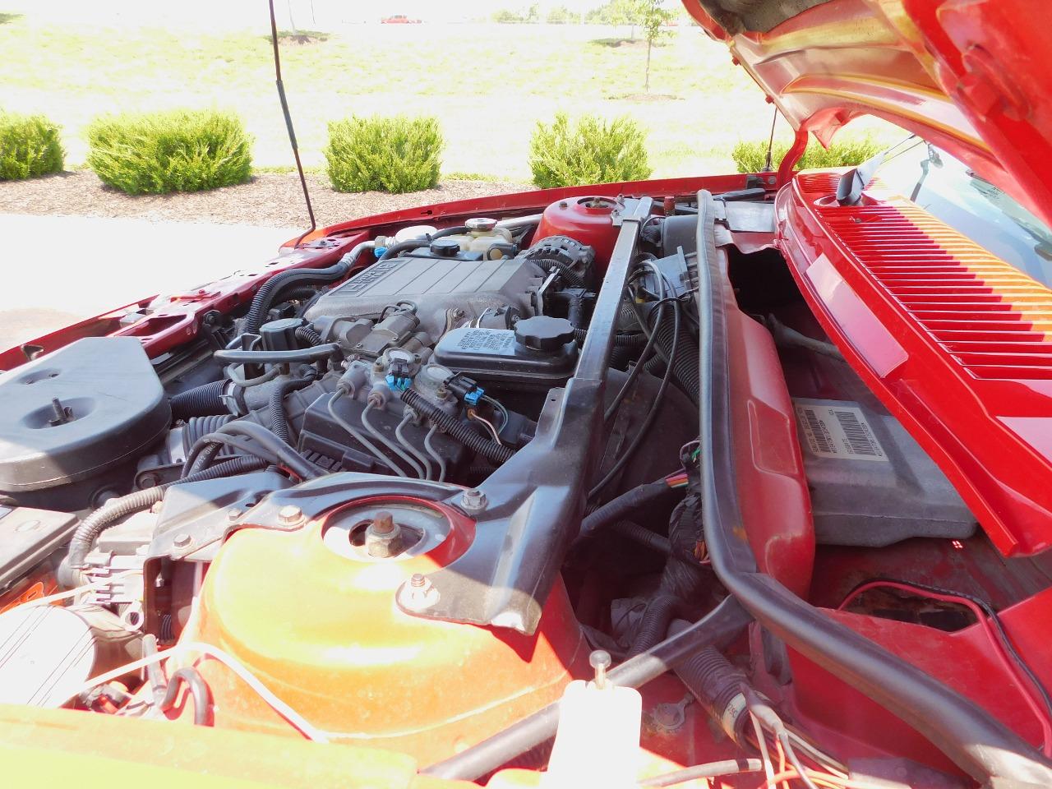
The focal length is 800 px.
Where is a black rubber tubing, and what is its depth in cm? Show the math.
Pixel: (624, 676)
Opposite edges: (428, 774), (744, 611)
Size in the image = √((744 − 428)² + (774 − 611)²) = 356 px
Real size ≈ 25.4 cm
Depth = focal length × real size / size in the image = 800 × 25.4 / 356 = 57.1 cm
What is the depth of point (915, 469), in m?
0.710
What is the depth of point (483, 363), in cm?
102.3
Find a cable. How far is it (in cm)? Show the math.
Pixel: (228, 664)
Opposite edges: (87, 680), (327, 735)
Size in the image = √((327 − 87)² + (735 − 680)²) = 246 px
Real size ≈ 18.4 cm
Depth = focal length × real size / size in the image = 800 × 18.4 / 246 = 59.8 cm
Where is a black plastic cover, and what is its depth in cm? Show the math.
Pixel: (506, 357)
Opposite edges: (435, 348), (574, 366)
Size in the image = √((574 − 435)² + (366 − 348)²) = 140 px
Real size ≈ 18.1 cm
Depth = focal length × real size / size in the image = 800 × 18.1 / 140 = 103.4 cm
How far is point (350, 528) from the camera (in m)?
0.684
